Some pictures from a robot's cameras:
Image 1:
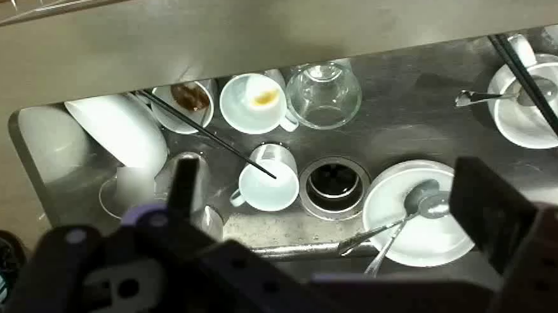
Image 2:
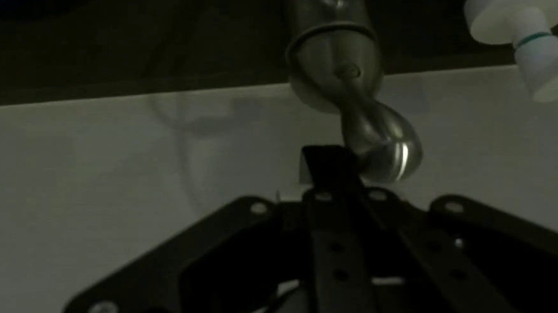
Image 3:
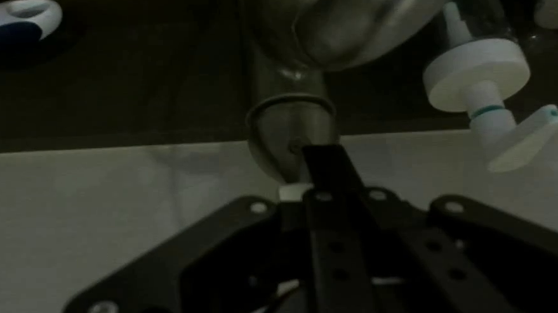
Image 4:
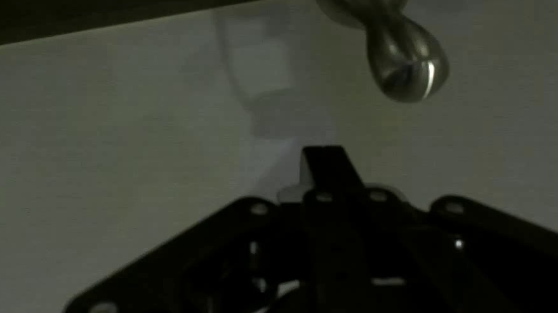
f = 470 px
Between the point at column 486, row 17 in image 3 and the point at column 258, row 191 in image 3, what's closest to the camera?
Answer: the point at column 486, row 17 in image 3
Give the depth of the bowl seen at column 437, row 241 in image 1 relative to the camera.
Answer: 69.8 cm
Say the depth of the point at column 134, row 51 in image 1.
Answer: 45.5 cm
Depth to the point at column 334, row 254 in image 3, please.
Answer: 9.8 cm
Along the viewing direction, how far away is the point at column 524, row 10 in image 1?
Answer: 40.9 cm
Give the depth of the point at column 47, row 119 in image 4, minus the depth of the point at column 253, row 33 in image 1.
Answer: -8.3 cm
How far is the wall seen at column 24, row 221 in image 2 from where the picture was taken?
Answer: 32.9 cm
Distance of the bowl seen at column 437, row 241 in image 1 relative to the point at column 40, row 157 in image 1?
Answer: 55.9 cm
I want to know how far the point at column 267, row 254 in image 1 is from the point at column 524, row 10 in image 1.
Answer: 52.0 cm
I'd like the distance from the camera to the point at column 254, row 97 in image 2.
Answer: 35.5 cm
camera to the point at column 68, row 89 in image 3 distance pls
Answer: 35.0 cm
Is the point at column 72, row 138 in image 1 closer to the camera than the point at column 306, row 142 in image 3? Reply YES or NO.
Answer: NO
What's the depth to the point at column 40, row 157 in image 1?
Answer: 58.0 cm
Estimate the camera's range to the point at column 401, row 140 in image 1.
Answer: 66.6 cm
